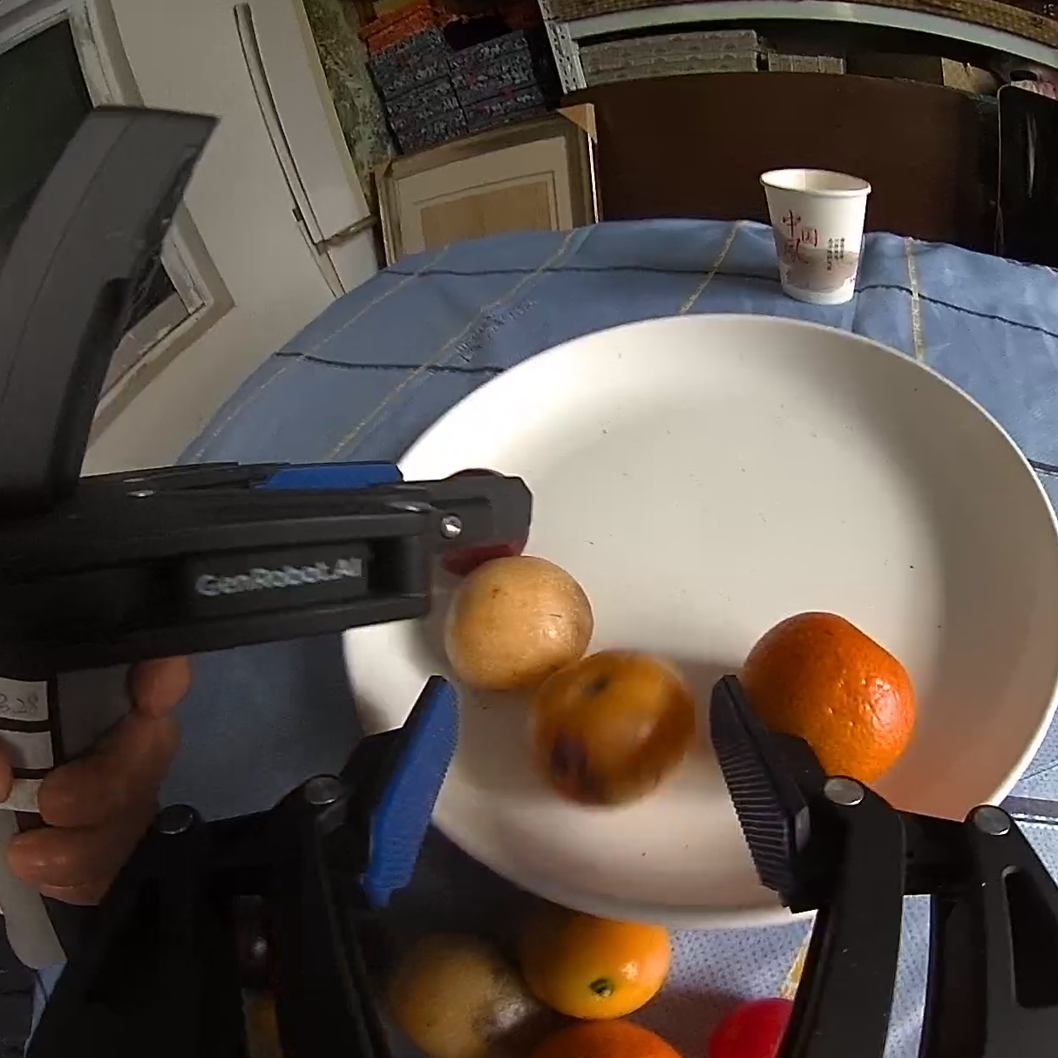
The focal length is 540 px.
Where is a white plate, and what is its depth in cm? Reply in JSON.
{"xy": [757, 444], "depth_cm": 22.8}
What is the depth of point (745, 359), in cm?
24.5
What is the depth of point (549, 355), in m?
0.252
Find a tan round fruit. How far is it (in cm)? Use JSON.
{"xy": [517, 623], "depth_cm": 15.6}
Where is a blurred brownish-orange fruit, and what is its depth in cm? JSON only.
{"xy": [611, 724], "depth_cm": 12.1}
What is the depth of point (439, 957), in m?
0.105
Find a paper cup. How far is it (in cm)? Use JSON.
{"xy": [817, 235], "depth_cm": 27.2}
